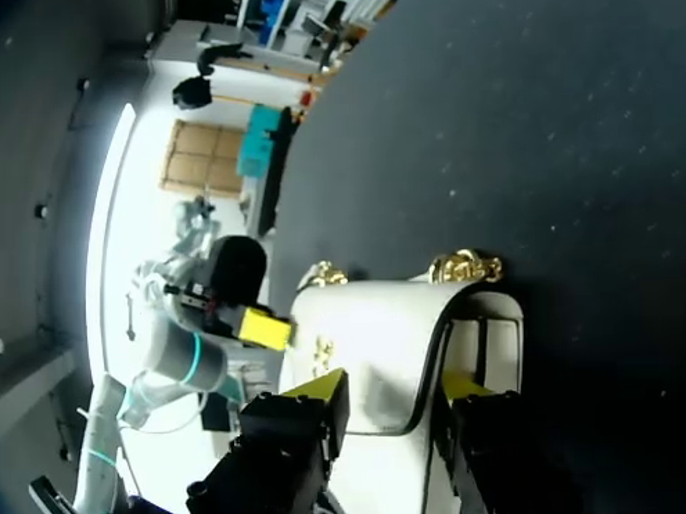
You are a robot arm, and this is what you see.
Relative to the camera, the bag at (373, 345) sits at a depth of 5 inches.
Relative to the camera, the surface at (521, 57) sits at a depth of 4 inches.
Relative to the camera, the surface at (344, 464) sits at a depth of 5 inches.
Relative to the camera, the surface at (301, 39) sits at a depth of 107 inches.
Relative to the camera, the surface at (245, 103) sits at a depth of 114 inches.
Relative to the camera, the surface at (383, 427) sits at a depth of 4 inches.
